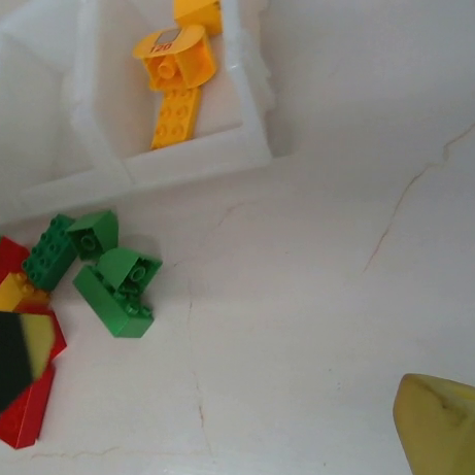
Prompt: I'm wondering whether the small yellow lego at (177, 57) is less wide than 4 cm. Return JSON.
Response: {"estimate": false}

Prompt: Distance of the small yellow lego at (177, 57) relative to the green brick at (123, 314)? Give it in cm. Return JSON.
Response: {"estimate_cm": 19.3}

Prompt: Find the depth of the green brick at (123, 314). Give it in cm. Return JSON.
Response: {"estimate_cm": 29.2}

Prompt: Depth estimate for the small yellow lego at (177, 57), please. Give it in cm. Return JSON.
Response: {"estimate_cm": 29.7}

